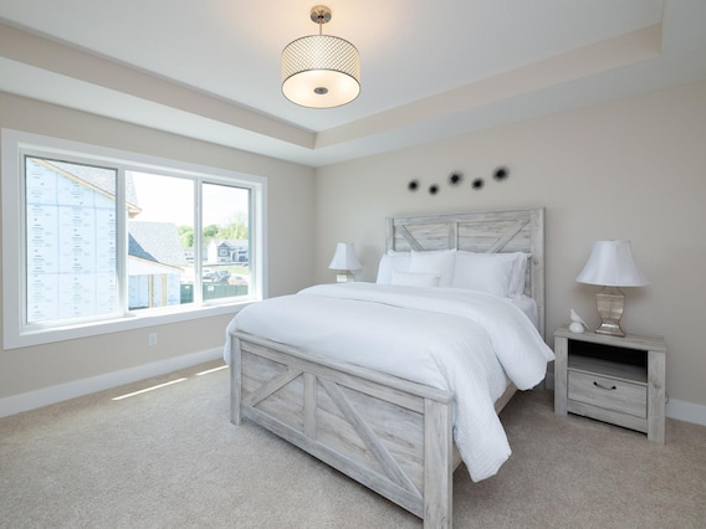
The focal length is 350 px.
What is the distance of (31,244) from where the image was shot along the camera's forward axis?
2753mm

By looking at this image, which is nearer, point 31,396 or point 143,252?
point 31,396

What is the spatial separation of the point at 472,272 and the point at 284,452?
2.10 meters

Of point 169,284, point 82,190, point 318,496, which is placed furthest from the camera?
point 169,284

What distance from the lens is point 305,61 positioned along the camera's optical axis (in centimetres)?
181

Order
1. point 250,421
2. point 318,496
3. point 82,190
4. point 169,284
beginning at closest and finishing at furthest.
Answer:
point 318,496
point 250,421
point 82,190
point 169,284

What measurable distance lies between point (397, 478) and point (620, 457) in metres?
1.49

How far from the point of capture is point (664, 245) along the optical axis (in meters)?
2.75

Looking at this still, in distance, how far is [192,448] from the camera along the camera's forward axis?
2.17 metres

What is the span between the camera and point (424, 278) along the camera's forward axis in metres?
3.22

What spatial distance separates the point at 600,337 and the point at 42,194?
4467 mm

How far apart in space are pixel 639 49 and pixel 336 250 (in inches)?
131

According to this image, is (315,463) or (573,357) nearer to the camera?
(315,463)

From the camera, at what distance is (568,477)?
1.99 meters

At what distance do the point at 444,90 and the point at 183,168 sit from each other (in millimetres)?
2646

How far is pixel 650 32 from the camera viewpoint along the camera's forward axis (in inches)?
90.0

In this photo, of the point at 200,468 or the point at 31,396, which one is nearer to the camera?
the point at 200,468

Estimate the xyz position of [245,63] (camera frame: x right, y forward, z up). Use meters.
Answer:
(-0.80, 2.56, 1.48)

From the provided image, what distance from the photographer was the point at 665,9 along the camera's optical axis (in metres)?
1.94

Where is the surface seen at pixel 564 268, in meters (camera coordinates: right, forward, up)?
(1.83, 3.18, -0.04)

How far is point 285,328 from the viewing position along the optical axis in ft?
7.16

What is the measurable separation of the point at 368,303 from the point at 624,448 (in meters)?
1.80

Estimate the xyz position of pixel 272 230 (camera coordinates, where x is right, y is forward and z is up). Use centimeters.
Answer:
(-104, 451, 44)
